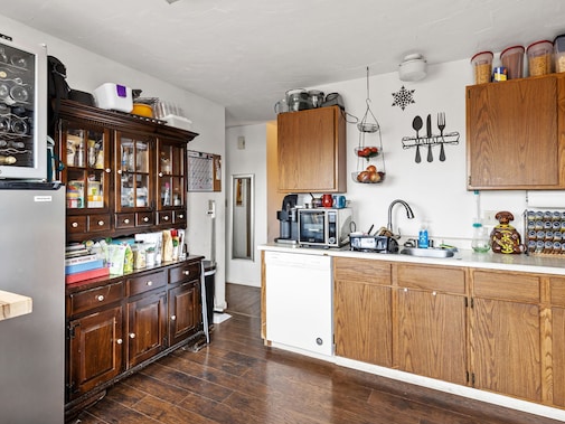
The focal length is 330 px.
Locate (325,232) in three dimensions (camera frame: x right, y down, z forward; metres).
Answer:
(0.37, 0.18, 2.98)

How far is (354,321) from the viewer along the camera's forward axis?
2.78 metres

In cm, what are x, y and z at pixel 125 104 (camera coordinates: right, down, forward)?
(-123, -84, 250)

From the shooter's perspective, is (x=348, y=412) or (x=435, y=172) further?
(x=435, y=172)

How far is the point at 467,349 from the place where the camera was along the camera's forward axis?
2415 mm

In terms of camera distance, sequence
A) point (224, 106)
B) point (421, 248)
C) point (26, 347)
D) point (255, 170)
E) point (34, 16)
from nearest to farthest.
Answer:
point (26, 347), point (34, 16), point (421, 248), point (224, 106), point (255, 170)

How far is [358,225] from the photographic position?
11.1 feet

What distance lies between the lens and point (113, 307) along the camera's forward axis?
2.33 m

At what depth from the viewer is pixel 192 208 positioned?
3.68 meters

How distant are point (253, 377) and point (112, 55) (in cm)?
288

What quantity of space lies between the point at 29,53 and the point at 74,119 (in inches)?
21.1

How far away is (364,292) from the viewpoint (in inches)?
108

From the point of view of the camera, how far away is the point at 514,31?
246 cm

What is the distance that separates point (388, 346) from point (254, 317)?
1747 mm

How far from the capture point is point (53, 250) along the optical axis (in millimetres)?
1852

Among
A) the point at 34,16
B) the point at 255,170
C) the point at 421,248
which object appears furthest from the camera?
the point at 255,170

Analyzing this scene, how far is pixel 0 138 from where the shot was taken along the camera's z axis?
1682mm

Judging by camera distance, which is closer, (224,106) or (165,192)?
(165,192)

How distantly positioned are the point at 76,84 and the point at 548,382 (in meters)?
3.93

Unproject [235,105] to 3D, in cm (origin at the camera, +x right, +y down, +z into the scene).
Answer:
(-61, -136, 416)

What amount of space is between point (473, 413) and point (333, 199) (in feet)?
6.30

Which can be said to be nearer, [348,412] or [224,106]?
[348,412]

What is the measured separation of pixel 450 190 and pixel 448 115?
67 cm
